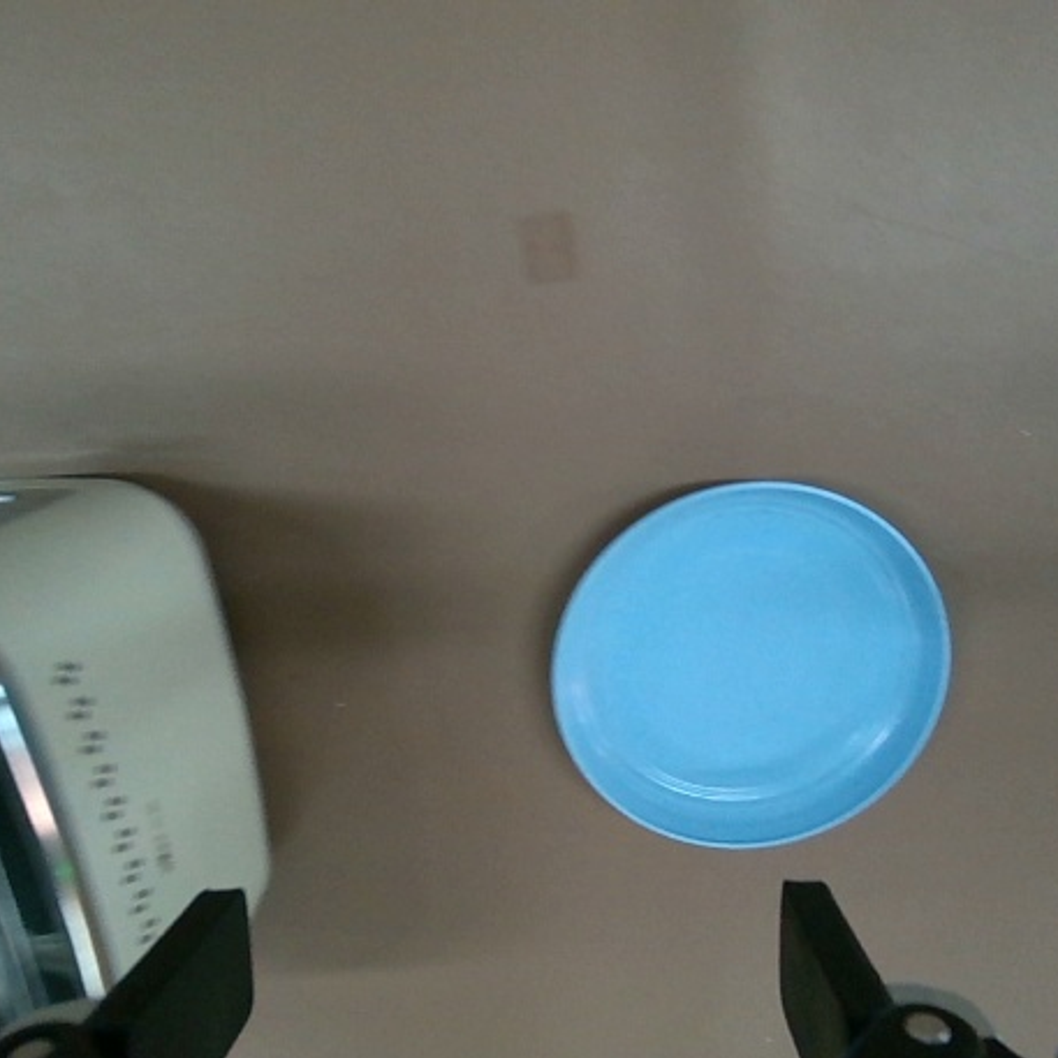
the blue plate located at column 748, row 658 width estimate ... 0.200 m
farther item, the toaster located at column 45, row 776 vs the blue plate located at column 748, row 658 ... the blue plate
